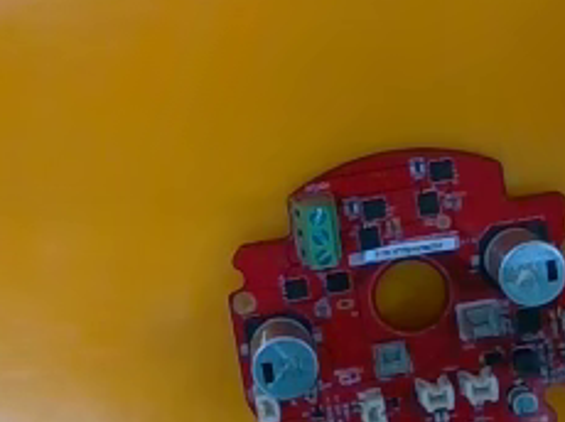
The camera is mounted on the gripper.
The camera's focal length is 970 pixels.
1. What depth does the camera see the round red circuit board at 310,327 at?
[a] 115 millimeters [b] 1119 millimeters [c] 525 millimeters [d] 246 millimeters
[d]
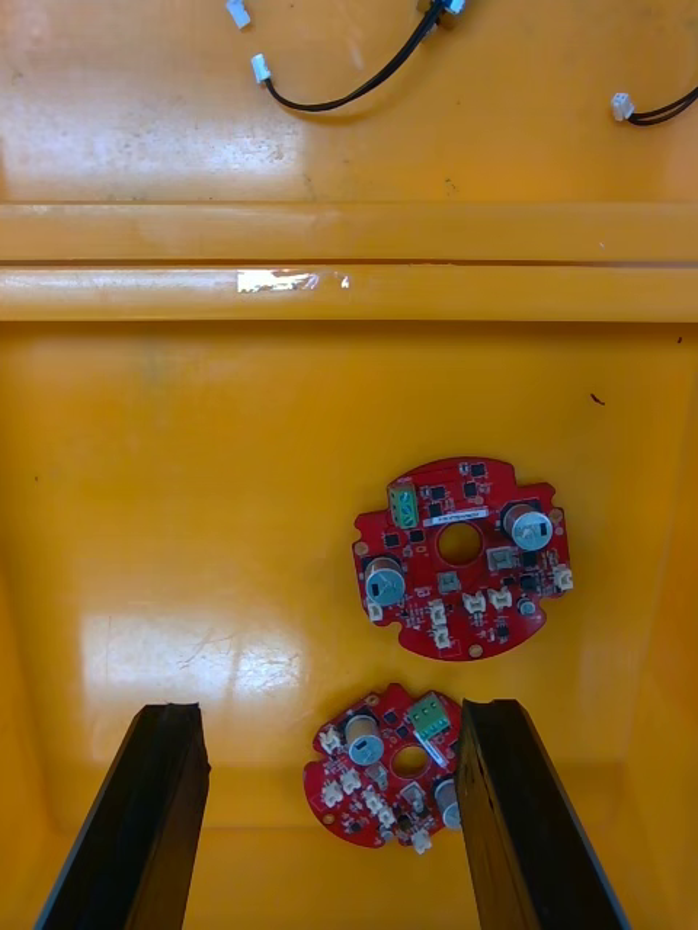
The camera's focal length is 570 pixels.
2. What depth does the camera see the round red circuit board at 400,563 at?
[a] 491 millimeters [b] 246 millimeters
[b]
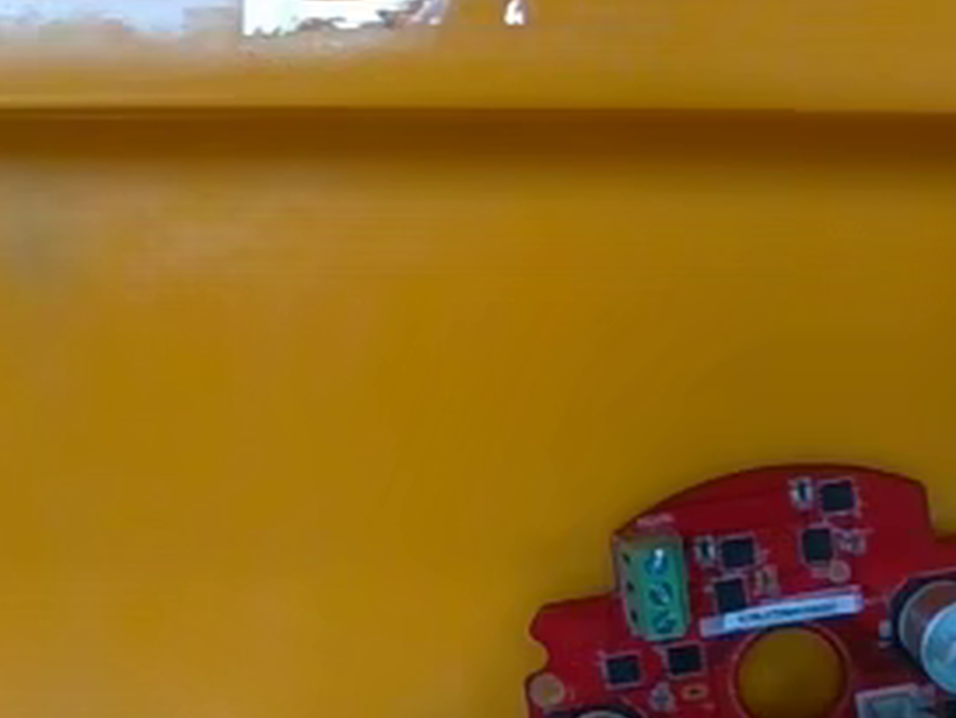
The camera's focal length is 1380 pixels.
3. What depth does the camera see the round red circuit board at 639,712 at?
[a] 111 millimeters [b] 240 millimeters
[b]
